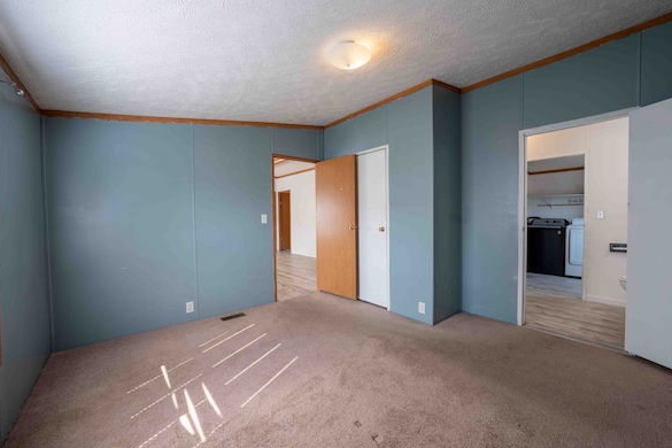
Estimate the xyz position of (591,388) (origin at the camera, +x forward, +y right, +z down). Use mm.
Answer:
(2038, 1691, 1100)

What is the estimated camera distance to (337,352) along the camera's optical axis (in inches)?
102

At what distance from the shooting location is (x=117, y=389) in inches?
80.5

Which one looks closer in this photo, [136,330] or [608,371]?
[608,371]

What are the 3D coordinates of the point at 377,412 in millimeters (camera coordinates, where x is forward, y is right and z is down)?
(1799, 246, 1148)

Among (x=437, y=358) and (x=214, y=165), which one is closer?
(x=437, y=358)

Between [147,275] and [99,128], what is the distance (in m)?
1.60

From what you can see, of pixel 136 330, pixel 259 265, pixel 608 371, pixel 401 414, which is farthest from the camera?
pixel 259 265

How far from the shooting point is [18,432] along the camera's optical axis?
1614 millimetres

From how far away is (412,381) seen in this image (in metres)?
2.13

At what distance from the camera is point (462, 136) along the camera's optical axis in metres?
3.42

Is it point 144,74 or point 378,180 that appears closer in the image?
point 144,74

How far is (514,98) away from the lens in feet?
9.85

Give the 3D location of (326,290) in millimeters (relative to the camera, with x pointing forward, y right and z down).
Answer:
(4452, -151, 1000)

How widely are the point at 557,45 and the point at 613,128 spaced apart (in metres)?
2.13

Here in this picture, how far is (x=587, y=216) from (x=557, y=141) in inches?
45.5

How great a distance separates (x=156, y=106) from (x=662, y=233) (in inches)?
174

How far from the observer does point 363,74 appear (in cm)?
272

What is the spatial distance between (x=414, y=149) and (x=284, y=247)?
7065 mm

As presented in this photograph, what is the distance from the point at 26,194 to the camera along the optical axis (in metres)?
2.20

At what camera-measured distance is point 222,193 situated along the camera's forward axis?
3.63m

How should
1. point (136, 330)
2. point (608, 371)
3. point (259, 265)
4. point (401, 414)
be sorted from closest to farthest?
point (401, 414) → point (608, 371) → point (136, 330) → point (259, 265)

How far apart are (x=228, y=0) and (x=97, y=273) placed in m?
2.83
